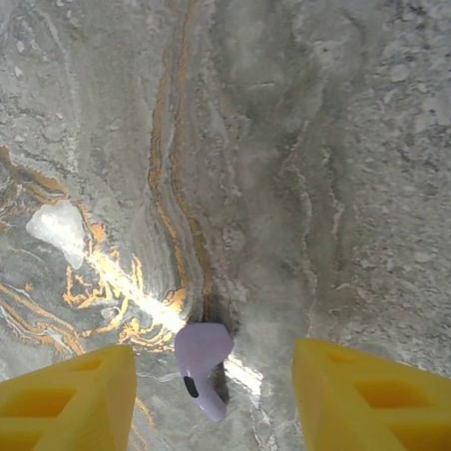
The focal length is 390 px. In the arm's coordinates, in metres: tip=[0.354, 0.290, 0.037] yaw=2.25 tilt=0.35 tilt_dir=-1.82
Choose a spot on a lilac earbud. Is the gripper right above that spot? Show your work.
Lilac earbud: pixel (204, 345)
Spot straight below the gripper: (225, 328)
Offset right in the image ≈ -0.005 m
Offset up in the image ≈ -0.003 m
Image right, in the arm's axes = (cos(yaw), sin(yaw)) = (cos(2.25), sin(2.25)) = (-0.628, 0.778)
Image up, in the arm's axes = (-sin(yaw), cos(yaw)) = (-0.778, -0.628)
Move = offset right × image right + offset up × image up = -0.005 × (-0.628, 0.778) + (-0.003) × (-0.778, -0.628) = (0.005, -0.002) m
Target = tip + move = (0.354, 0.290) + (0.005, -0.002) = (0.359, 0.288) m
Length of the move = √(0.005² + (-0.002)²) = 0.005 m
Lined up (within 0.02 m)? 0.005 < 0.02, so yes
